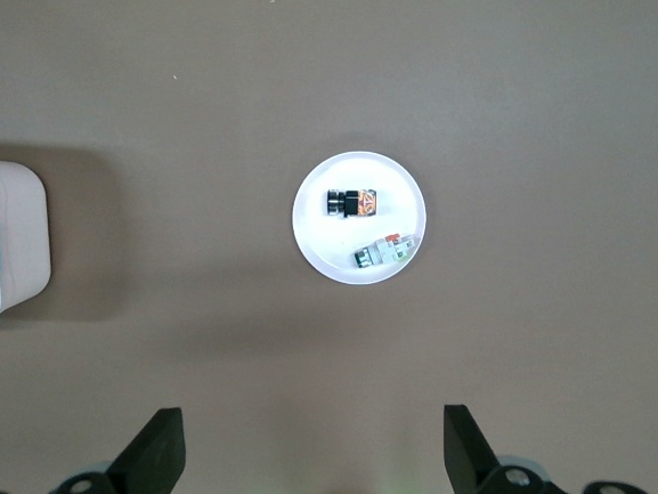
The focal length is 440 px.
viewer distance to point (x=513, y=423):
65.8 centimetres
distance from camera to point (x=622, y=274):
61.5 centimetres
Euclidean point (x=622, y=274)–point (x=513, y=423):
27.3 centimetres
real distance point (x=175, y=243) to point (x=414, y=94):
40.1 centimetres
